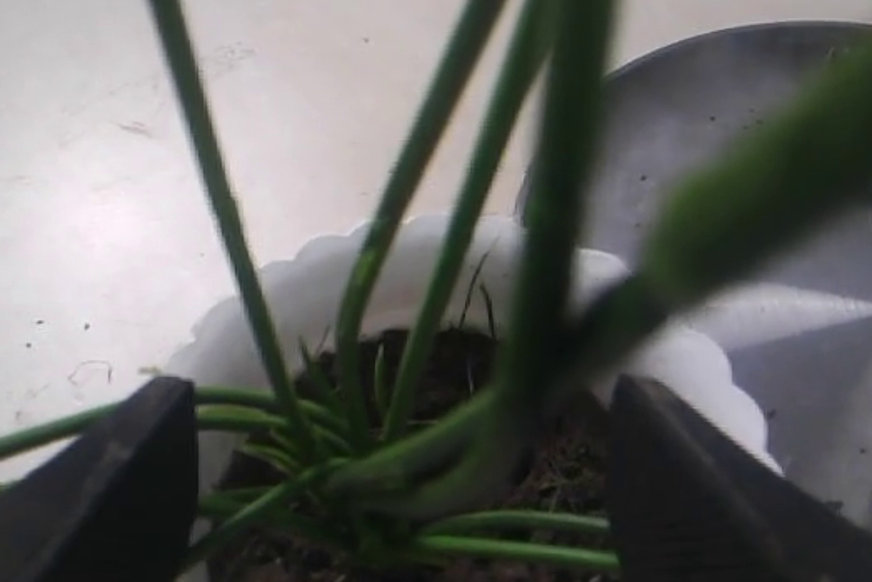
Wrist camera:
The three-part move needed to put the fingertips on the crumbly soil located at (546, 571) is 1.1 inches to the right, 2.1 inches down and 1.2 inches forward.
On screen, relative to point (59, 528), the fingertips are higher.
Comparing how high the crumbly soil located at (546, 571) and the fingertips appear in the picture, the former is lower.
